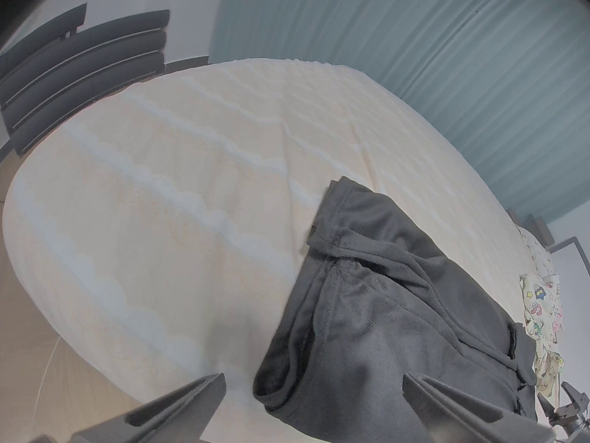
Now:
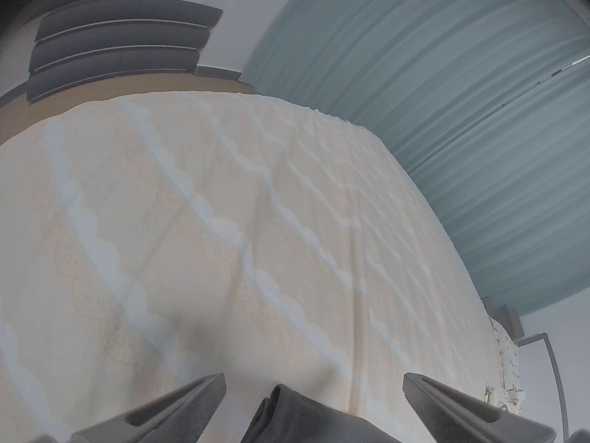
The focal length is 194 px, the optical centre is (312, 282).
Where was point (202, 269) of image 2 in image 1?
[264, 135]
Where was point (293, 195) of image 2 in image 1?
[302, 108]
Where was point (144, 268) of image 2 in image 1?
[233, 135]
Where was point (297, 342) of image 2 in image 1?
[331, 168]
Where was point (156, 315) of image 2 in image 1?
[246, 149]
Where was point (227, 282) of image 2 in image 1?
[280, 138]
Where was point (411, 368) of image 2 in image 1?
[426, 210]
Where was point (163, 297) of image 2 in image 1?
[248, 144]
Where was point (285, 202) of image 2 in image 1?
[298, 111]
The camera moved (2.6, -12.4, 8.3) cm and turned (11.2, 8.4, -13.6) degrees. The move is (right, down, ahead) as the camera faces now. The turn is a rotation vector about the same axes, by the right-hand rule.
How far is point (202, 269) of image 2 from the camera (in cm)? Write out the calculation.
In image 1: (264, 135)
Lens distortion: too large to triangulate
Estimated depth ≈ 11.1 cm
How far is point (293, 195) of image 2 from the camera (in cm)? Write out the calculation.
In image 1: (302, 108)
Lens distortion: too large to triangulate
Estimated depth ≈ 20.4 cm
